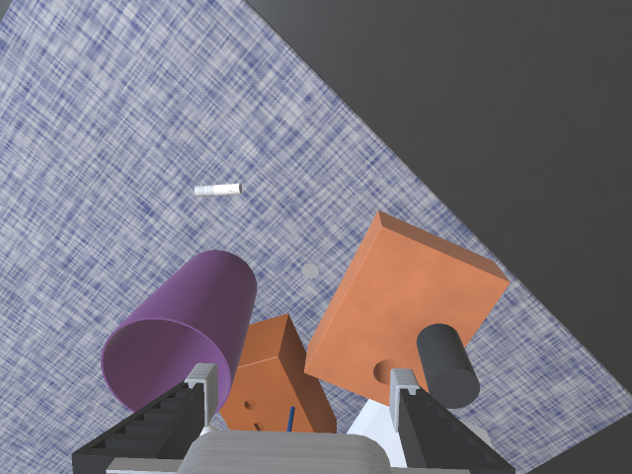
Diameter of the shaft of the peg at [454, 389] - 1.6 in
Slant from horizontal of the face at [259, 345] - 90 deg
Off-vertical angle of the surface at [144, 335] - 3 deg
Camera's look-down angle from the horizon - 68 deg
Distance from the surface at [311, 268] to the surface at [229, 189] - 4.5 in
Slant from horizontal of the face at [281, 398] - 0 deg
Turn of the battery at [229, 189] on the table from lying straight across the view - 5 deg
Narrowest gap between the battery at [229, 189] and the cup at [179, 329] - 2.3 in
